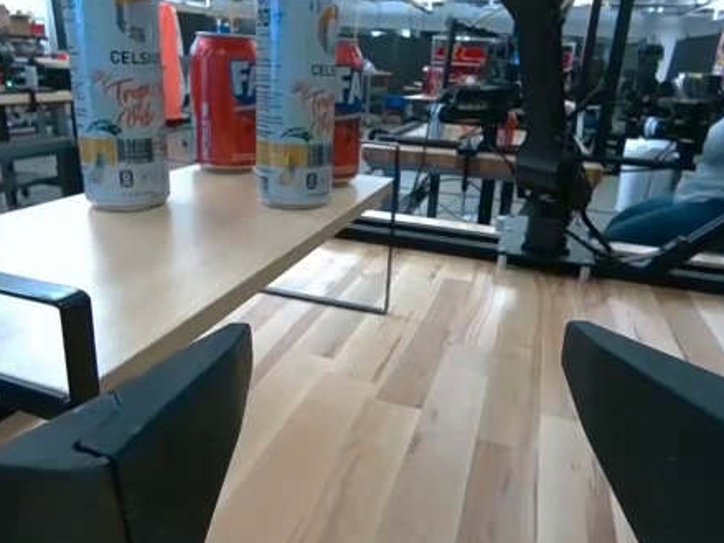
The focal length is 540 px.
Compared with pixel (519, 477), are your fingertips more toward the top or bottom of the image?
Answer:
top
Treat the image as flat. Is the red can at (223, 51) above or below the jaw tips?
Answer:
above
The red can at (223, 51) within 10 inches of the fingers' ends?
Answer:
no
